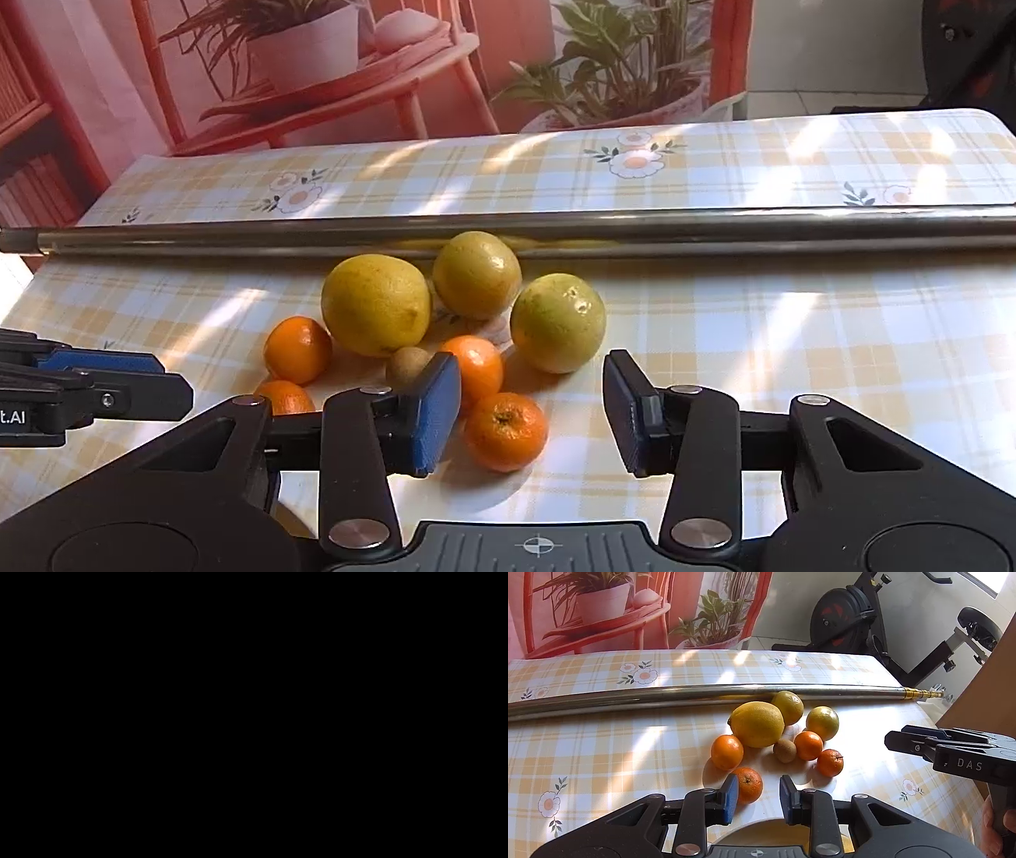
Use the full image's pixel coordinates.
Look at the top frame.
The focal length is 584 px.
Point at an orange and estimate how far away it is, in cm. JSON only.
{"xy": [506, 431], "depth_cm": 23.8}
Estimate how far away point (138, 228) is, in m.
0.41
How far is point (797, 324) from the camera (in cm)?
28.0
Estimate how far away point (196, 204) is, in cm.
48.2
